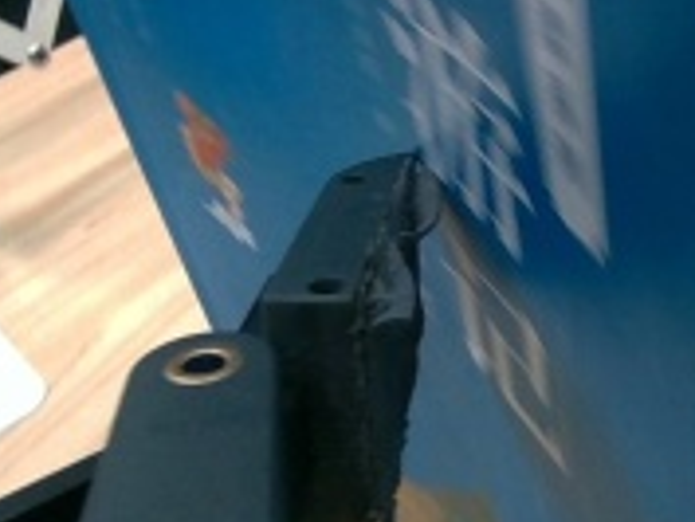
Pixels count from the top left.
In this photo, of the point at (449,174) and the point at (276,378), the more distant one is the point at (449,174).
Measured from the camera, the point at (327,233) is 3.6 inches away.
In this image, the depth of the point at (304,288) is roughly 3.2 inches.
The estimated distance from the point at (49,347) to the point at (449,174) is 11.0 inches.
